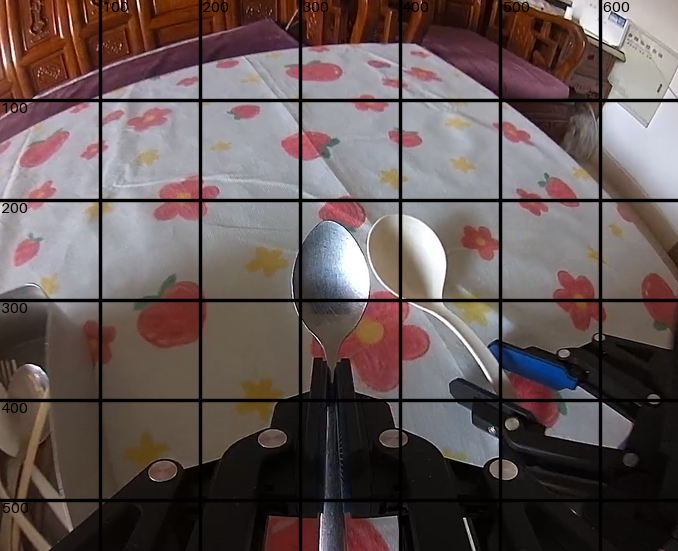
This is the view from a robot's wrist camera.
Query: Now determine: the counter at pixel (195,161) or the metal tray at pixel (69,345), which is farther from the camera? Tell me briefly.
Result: The counter, by depth.
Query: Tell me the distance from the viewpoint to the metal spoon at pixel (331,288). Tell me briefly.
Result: Approximately 13.2 cm.
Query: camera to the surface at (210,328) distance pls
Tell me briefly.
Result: The camera is 20.4 cm from the surface at (210,328).
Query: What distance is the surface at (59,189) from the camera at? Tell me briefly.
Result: Depth: 26.9 cm.
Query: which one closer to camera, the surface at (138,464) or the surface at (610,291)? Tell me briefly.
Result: Closer: the surface at (138,464)
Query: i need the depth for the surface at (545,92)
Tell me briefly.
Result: The surface at (545,92) sits about 80.4 cm away.
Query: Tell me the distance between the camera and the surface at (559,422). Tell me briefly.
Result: Its depth is about 18.2 cm.
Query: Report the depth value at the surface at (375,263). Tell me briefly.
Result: About 21.4 cm from the camera.
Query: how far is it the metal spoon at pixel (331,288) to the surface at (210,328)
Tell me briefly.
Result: About 10.8 cm.
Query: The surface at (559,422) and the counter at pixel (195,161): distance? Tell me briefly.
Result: About 35.8 cm.
